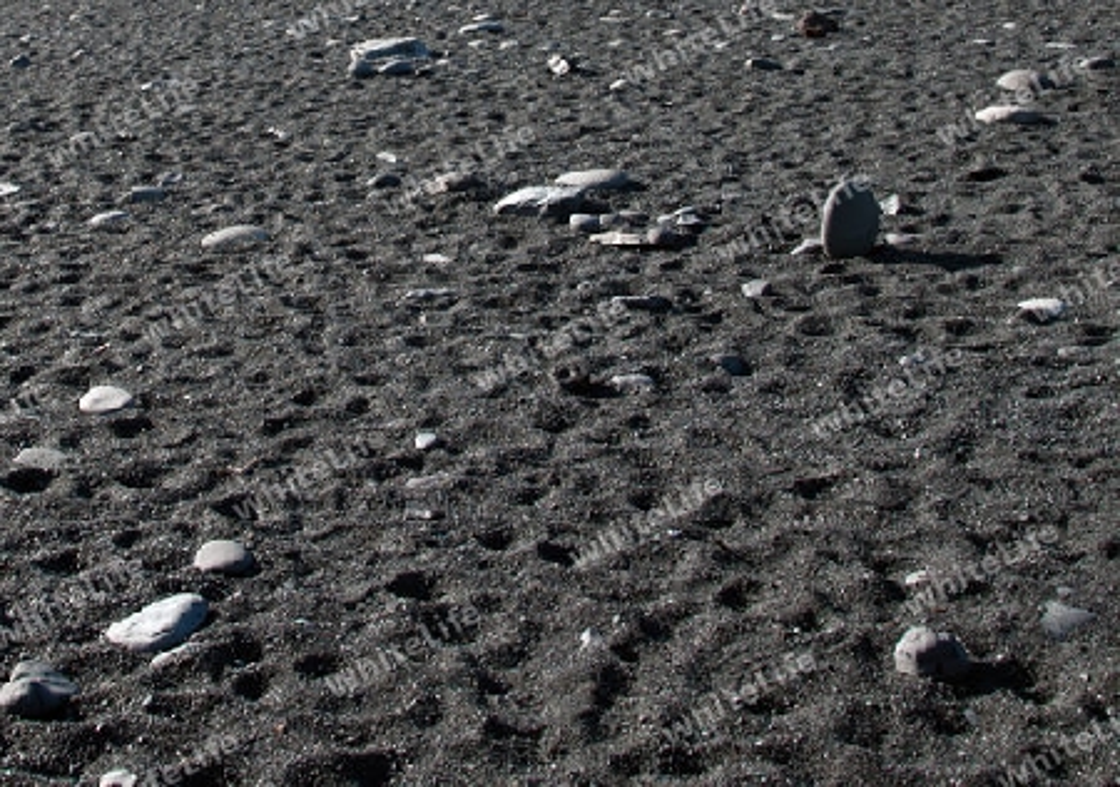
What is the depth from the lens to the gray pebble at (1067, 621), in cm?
347.1
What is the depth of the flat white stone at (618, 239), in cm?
618.9
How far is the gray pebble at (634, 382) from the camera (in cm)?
485.5
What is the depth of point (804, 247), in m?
5.98
